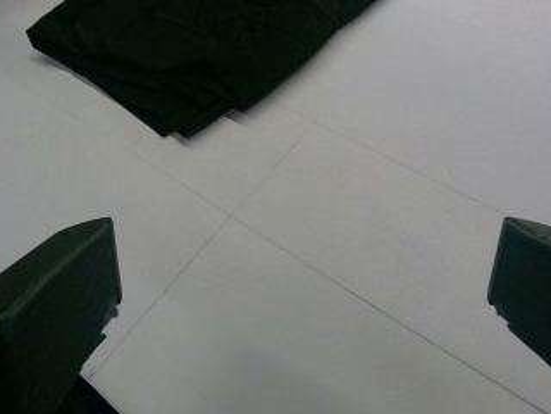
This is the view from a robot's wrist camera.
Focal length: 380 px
**Question:** Point (126,314) and point (482,26): which of them is farther from the lens?
**Answer:** point (482,26)

**Question:** So how far away from us is point (269,49) in this picture?
**Answer:** about 27.3 cm

**Question:** Is point (248,178) more distant from the camera than 31 cm?
**Answer:** no

